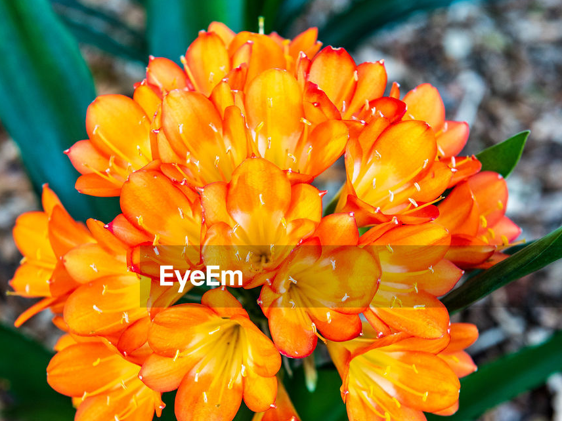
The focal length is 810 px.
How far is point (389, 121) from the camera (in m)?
0.280
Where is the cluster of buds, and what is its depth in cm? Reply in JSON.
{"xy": [271, 250], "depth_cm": 28.0}
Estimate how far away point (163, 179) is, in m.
0.261
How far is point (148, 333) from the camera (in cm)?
25.5
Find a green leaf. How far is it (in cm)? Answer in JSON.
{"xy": [493, 392], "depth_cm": 35.0}
